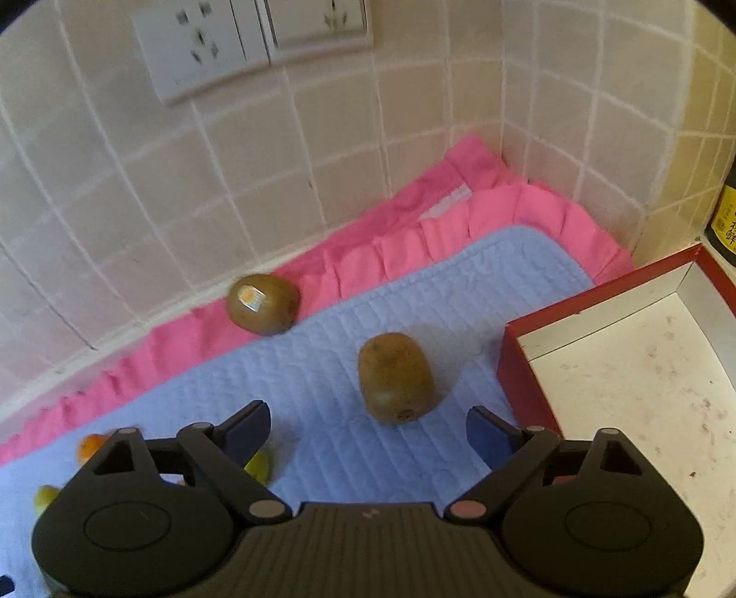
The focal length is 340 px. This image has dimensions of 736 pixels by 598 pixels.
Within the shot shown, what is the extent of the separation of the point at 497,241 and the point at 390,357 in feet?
0.556

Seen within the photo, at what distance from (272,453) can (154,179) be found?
0.239 meters

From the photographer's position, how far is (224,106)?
20.8 cm

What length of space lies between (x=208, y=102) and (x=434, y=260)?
0.804ft

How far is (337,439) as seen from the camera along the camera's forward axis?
0.237m

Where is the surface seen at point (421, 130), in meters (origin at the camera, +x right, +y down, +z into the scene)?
(0.050, -0.190, 0.292)

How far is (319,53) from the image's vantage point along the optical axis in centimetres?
20.3

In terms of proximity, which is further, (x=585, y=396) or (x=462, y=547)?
(x=585, y=396)

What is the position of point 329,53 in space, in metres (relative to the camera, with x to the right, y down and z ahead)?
(-0.032, -0.215, 0.206)

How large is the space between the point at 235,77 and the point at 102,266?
0.680 feet

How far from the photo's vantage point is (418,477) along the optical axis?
0.213 m

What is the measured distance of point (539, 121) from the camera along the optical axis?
26.2 cm

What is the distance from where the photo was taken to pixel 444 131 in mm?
300

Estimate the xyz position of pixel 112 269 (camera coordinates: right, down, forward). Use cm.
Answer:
(-24.5, -5.4, 25.6)

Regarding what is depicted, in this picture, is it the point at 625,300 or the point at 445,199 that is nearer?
the point at 625,300

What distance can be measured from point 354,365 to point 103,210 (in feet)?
0.846

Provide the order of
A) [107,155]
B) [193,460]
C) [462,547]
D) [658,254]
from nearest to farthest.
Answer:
[462,547] → [193,460] → [107,155] → [658,254]

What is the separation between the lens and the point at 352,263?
0.312m

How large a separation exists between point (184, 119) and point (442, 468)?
0.319 metres

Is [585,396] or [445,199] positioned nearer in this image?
[585,396]

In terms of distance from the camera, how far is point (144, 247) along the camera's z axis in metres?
0.259

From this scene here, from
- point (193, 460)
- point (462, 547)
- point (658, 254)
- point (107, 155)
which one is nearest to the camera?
point (462, 547)

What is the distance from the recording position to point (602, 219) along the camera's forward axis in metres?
0.250
